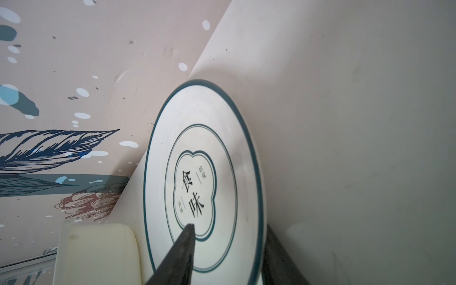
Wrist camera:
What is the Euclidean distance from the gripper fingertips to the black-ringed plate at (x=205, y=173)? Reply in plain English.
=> I estimate 2.2 inches.
